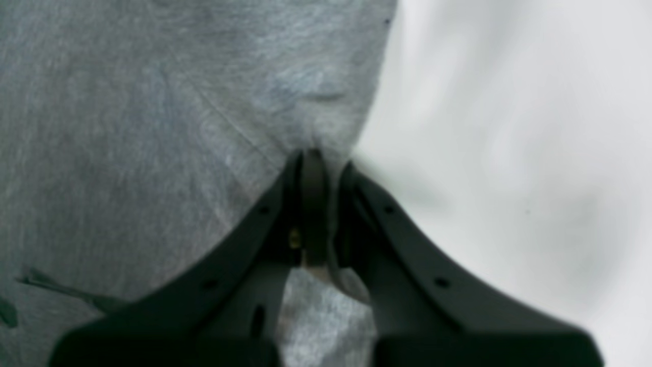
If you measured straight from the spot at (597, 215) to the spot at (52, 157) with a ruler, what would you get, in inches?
12 inches.
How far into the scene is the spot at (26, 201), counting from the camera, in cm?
17 centimeters.
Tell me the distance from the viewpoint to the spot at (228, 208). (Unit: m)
0.16 meters.
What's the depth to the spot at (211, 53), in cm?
16 centimeters.
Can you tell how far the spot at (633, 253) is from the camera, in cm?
14 centimeters.
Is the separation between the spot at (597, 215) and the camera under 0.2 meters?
Yes.
